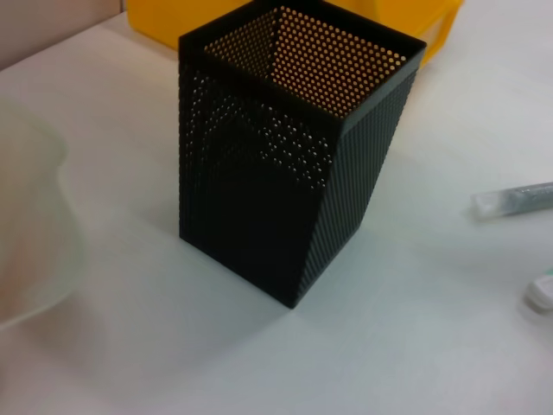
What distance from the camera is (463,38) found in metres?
0.453

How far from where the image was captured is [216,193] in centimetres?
23.8

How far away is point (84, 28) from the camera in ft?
1.284

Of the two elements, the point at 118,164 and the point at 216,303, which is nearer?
the point at 216,303

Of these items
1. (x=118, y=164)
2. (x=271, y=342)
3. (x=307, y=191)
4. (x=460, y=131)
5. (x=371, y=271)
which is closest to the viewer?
(x=307, y=191)

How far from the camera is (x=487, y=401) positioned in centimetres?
23.5

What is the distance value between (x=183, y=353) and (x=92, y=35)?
0.267 meters

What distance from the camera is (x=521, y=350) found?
0.254 metres

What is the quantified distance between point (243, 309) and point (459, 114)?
22.6 centimetres

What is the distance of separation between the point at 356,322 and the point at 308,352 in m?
0.029

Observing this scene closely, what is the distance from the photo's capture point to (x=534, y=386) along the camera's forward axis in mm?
242

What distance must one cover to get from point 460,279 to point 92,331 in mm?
184

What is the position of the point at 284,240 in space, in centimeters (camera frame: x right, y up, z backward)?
(0.6, -1.4, -23.2)

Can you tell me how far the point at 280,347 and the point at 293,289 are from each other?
2.7 cm

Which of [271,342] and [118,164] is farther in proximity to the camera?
[118,164]

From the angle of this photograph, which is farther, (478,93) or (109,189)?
(478,93)

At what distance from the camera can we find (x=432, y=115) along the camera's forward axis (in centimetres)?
37.4

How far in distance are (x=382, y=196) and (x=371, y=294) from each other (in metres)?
0.072

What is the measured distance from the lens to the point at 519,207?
312 millimetres

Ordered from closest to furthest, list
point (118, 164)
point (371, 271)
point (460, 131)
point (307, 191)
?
point (307, 191) → point (371, 271) → point (118, 164) → point (460, 131)

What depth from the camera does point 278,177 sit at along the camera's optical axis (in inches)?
8.29

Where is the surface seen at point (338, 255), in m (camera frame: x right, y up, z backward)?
(0.036, -0.024, -0.280)

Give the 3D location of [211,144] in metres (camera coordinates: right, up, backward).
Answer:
(-0.025, 0.027, -0.219)
